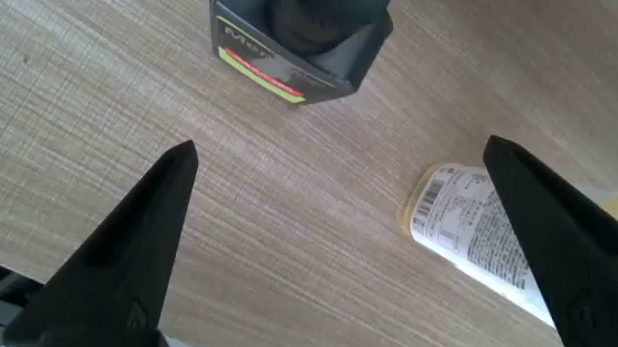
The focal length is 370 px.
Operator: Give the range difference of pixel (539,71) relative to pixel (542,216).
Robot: 7.3 in behind.
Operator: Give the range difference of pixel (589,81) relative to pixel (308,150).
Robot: 2.1 in behind.
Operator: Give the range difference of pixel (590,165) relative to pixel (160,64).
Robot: 3.6 in behind.
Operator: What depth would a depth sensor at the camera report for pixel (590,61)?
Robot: The depth is 11.4 in.
